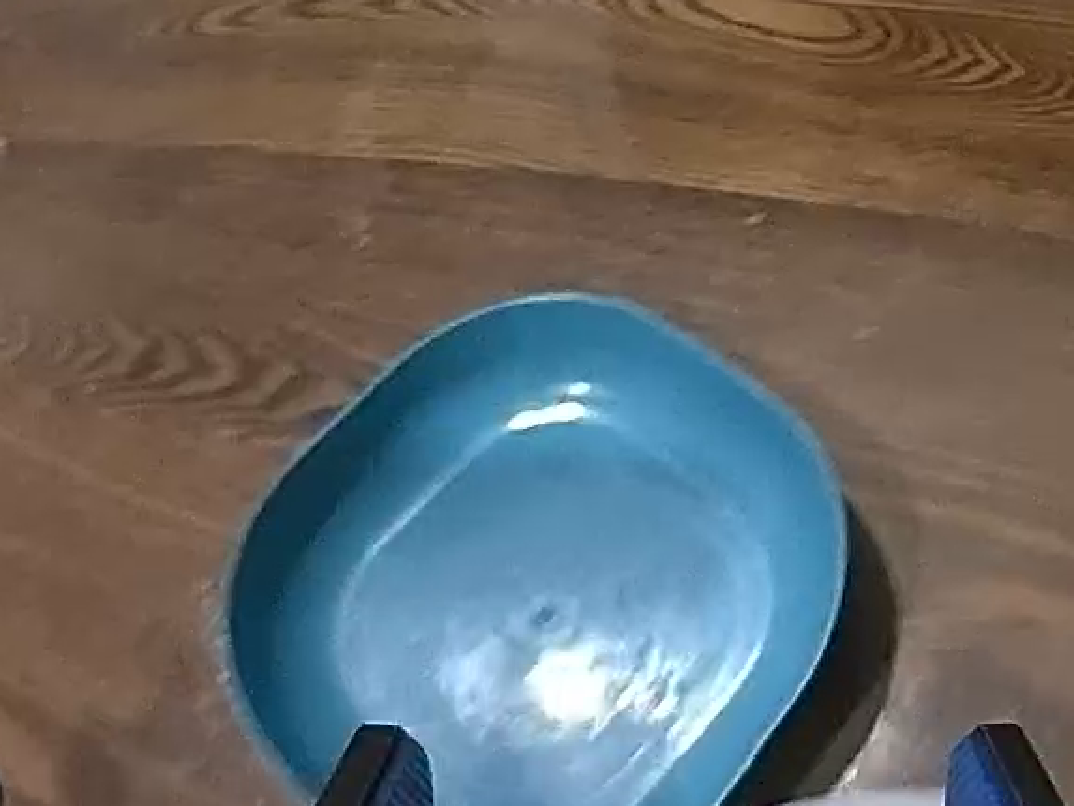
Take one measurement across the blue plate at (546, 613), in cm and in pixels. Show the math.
Real size ≈ 13.2 cm
Edge pixels: (288, 788), (808, 430)
Size in the image = sqrt((808 - 288)^2 + (788 - 430)^2) = 631 px
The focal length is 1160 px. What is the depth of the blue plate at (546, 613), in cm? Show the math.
Depth = focal length * real size / size in the image = 1160 * 13.2 / 631 = 24.3 cm
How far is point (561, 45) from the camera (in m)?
0.35
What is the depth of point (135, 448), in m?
0.31
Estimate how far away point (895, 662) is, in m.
0.24
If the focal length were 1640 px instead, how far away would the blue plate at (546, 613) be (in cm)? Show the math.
Depth = focal length * real size / size in the image = 1640 * 13.2 / 631 = 34.3 cm
